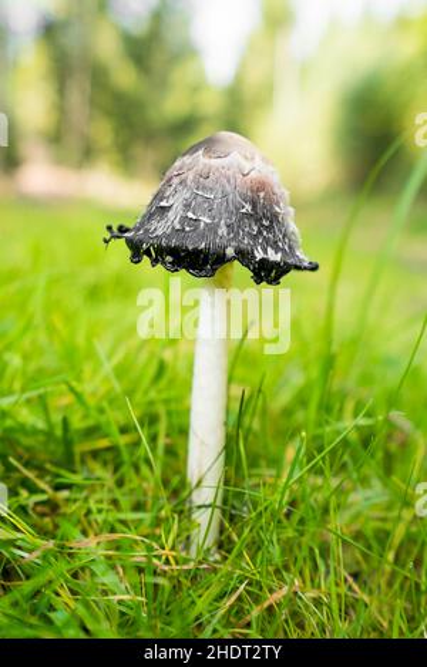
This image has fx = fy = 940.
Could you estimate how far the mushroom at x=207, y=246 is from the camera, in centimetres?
30.9 cm
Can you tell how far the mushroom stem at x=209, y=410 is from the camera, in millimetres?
353 mm
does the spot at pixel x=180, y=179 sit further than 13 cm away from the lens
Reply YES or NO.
YES
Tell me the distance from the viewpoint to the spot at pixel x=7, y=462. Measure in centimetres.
37.6 cm
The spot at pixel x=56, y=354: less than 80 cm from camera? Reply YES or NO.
YES
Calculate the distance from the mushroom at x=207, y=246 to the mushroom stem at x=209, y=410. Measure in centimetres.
7.2 cm
